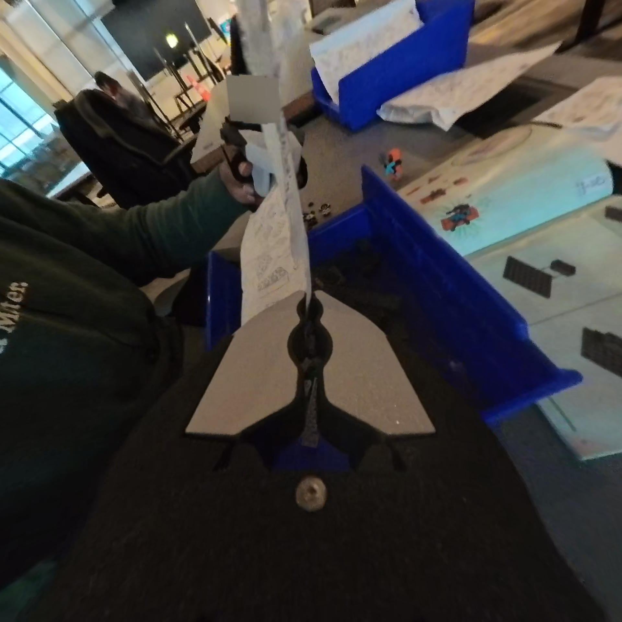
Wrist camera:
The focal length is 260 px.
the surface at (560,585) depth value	42 millimetres
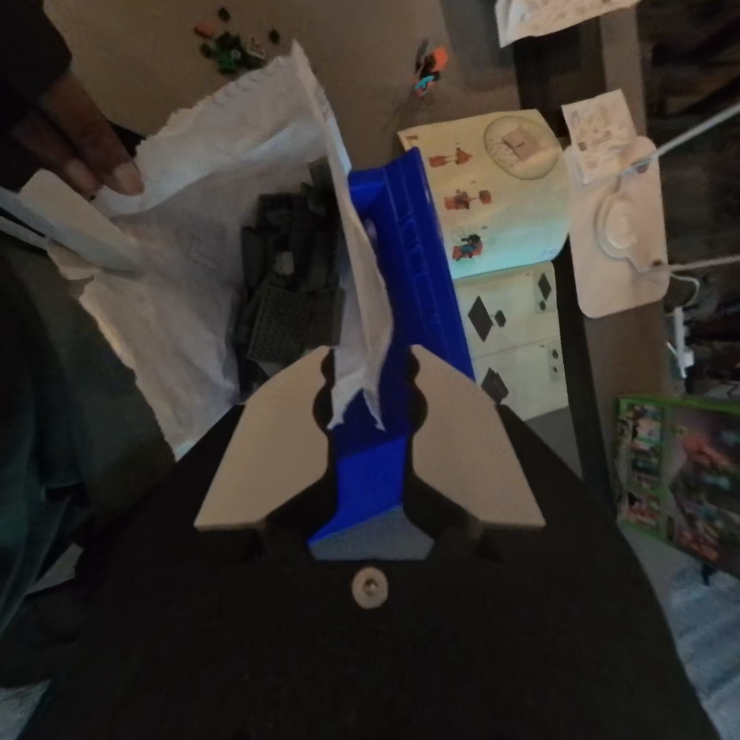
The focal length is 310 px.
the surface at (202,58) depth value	295 millimetres
